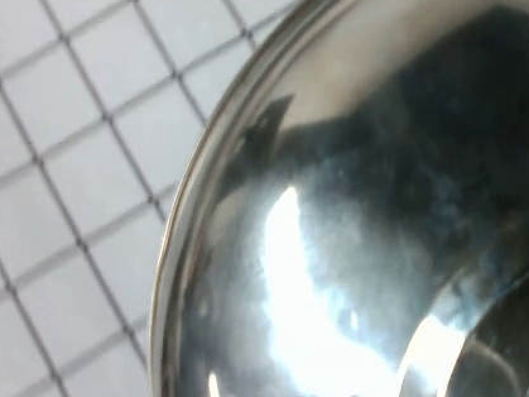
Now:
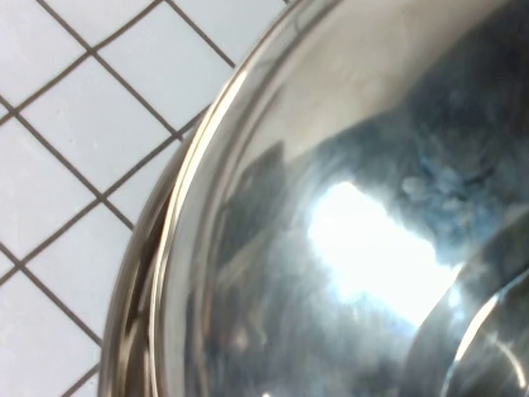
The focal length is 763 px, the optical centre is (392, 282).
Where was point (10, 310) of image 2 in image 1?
hidden
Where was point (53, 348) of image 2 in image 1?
hidden
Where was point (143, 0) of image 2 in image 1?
out of view
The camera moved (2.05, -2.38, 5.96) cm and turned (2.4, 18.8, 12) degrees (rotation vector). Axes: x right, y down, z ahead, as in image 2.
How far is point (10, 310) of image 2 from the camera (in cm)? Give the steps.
In image 1: hidden, so can't triangulate
Depth ≈ 29.0 cm
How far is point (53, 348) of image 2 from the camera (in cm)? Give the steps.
In image 1: hidden, so can't triangulate
Depth ≈ 29.0 cm
